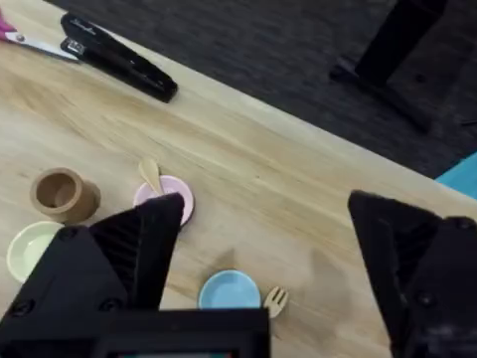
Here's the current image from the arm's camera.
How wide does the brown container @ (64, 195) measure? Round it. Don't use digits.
eight centimetres

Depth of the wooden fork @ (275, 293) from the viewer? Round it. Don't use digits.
forty-nine centimetres

